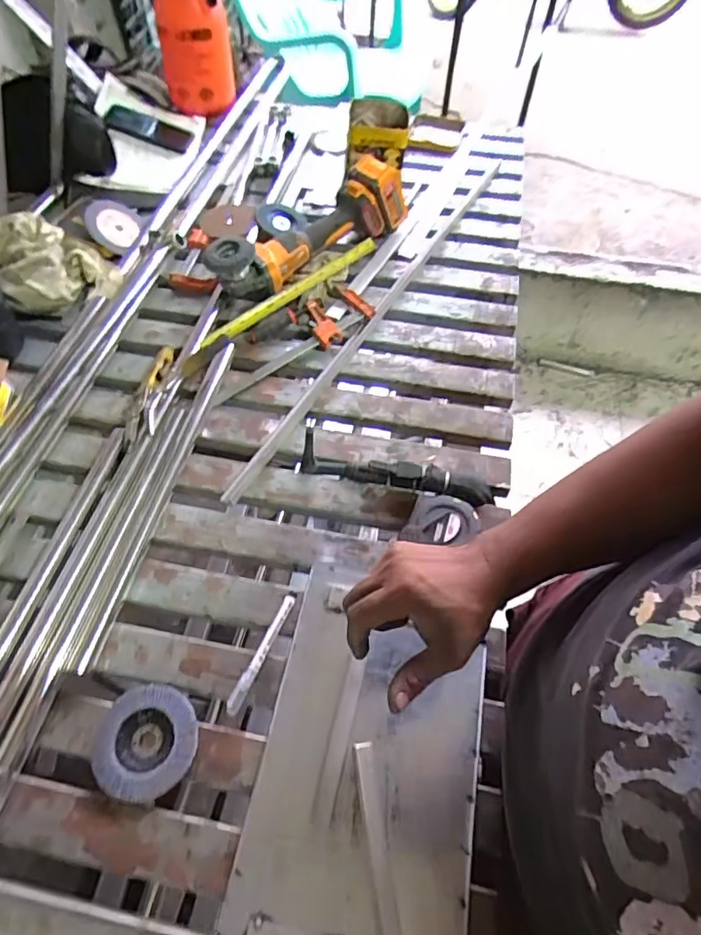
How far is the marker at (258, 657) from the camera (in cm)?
56.2
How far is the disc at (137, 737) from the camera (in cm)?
51.2
